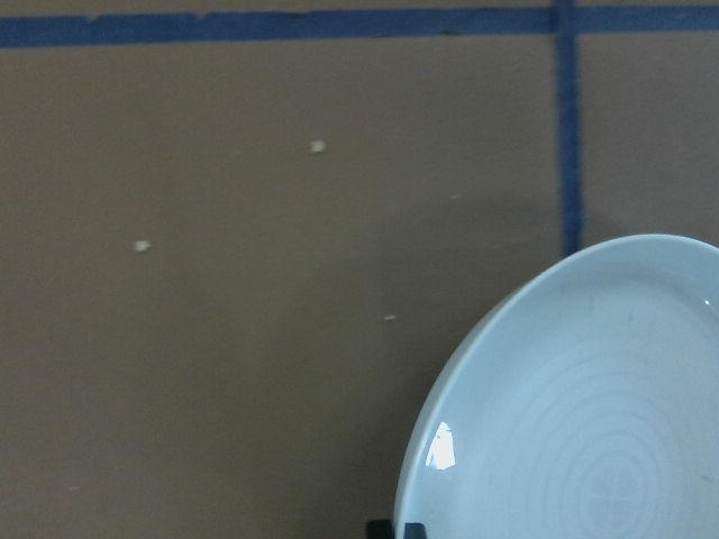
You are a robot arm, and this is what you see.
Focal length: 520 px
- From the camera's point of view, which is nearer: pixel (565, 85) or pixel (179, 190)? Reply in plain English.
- Between pixel (565, 85) and pixel (179, 190), the one more in the foreground is pixel (179, 190).
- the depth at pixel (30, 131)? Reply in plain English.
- The range from the camera to pixel (30, 131) is 18.0 cm.
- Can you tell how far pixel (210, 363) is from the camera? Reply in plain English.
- Measured from the camera, pixel (210, 363) is 19.7 cm away.
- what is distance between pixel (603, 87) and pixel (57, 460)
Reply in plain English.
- distance from pixel (603, 87) to pixel (57, 460) is roughly 26.9 cm
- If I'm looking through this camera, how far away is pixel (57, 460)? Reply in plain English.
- From the lens, pixel (57, 460) is about 18.6 cm away.
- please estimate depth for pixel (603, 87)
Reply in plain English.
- In camera coordinates, pixel (603, 87) has a depth of 23.4 cm.
